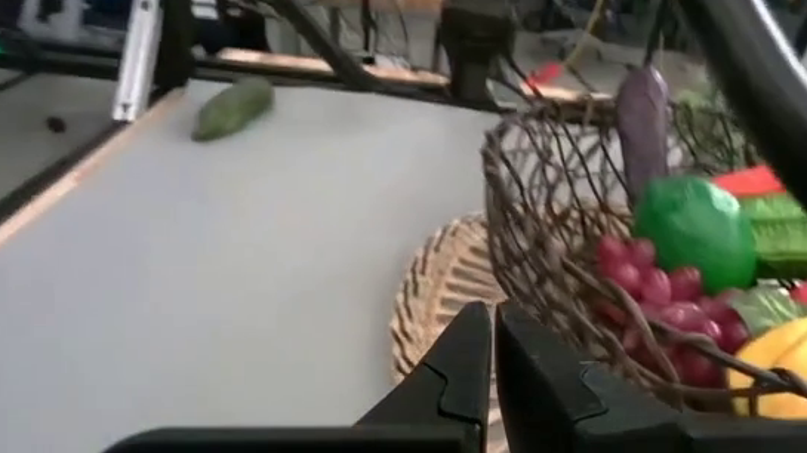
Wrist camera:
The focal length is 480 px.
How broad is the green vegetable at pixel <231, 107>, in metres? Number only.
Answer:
0.045
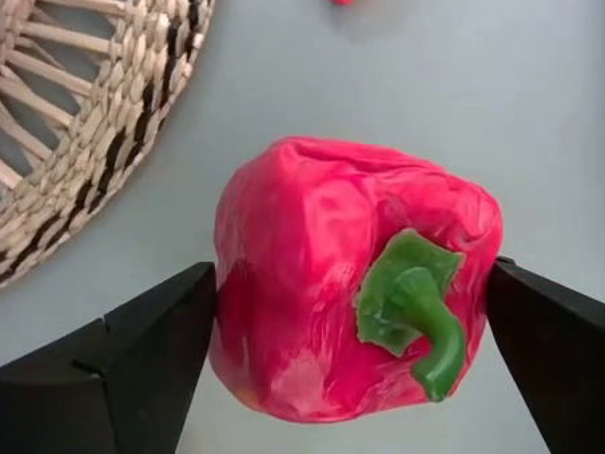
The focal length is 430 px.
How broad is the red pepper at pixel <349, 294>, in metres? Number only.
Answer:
0.064
